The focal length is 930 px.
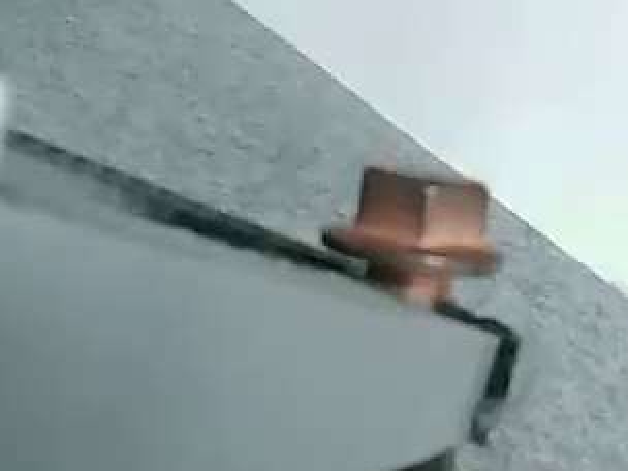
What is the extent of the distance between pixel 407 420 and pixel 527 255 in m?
0.40

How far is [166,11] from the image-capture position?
58.6 centimetres

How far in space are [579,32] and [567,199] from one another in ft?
0.28

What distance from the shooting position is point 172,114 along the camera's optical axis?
0.47 m

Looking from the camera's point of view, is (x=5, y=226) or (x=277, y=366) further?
(x=277, y=366)

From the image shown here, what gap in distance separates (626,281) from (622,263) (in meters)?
0.01

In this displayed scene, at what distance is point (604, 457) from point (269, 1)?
0.38 meters

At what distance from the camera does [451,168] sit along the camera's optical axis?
542mm

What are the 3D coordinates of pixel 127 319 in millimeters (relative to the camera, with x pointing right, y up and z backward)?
(-12, -6, -63)

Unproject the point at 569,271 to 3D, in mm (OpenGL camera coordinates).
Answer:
(134, -18, -482)

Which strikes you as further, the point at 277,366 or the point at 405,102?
the point at 405,102

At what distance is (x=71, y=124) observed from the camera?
431 millimetres

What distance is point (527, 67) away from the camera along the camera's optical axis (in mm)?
502

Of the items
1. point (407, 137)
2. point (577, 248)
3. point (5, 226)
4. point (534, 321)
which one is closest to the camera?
point (5, 226)

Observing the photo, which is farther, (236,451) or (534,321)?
(534,321)

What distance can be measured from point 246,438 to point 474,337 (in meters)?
0.04

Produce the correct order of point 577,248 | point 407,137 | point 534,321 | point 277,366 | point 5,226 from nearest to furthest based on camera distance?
point 5,226 → point 277,366 → point 534,321 → point 577,248 → point 407,137

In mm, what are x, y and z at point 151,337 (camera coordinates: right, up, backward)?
(-11, -7, -65)

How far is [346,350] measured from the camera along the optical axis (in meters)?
0.08

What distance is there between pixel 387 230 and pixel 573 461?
0.884ft

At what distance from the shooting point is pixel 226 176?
17.33 inches

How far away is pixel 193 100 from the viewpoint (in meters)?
0.50

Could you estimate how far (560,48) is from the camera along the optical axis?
48.8 cm
